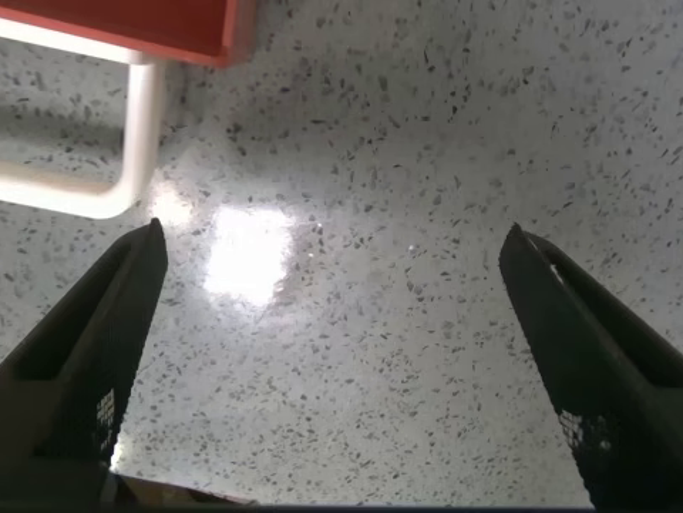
Point to the can.
not in this picture
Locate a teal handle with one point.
not in this picture
Does this frame include the handle?
yep
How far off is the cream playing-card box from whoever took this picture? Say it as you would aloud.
not in this picture
